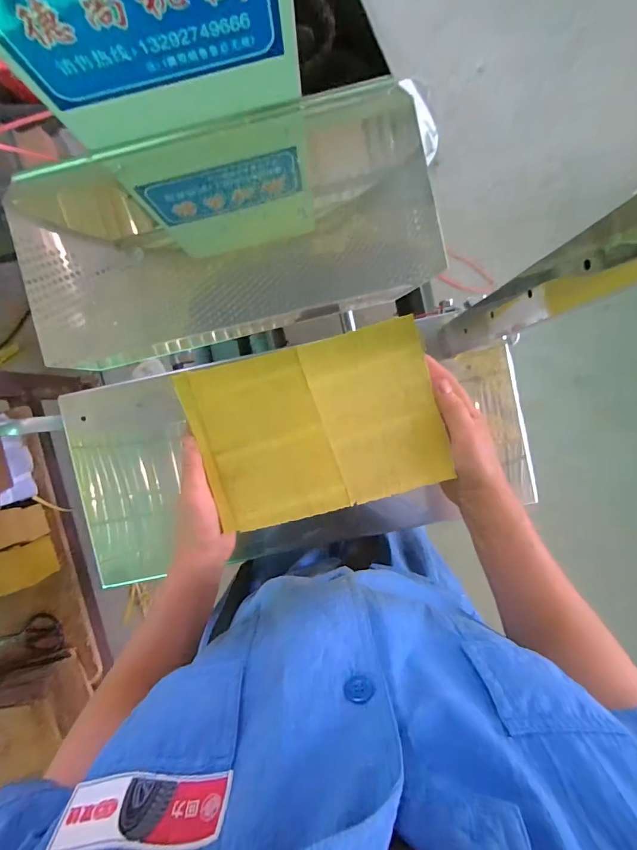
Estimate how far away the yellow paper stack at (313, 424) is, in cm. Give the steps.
Edge pixels: (202, 456), (435, 397)
True size ≈ 22.7 cm
Apparent size = √((435 - 202)² + (456 - 397)²) = 240 px
Focal length ≈ 390 px
Distance from the camera = focal length · true size / apparent size = 390 · 22.7 / 240 = 36.9 cm
